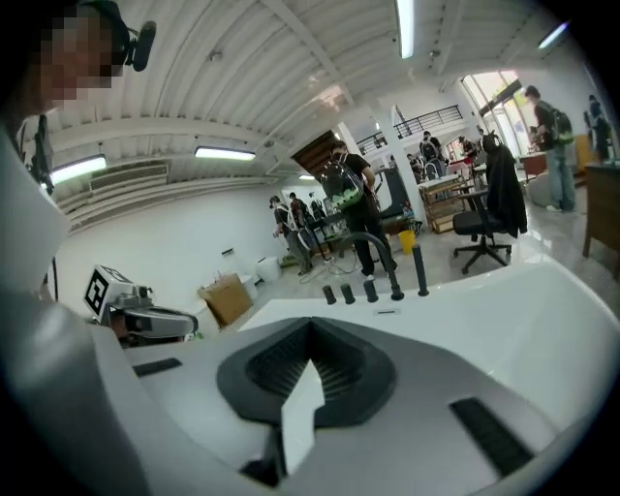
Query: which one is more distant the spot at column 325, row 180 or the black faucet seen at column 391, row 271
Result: The spot at column 325, row 180
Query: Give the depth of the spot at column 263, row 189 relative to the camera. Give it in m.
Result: About 4.147 m
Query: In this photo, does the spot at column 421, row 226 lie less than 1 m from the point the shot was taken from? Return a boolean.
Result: False
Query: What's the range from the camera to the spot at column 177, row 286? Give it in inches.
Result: About 81.7 in
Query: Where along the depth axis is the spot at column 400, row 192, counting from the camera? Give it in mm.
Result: About 2620 mm
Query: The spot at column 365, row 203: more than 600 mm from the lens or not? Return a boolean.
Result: True
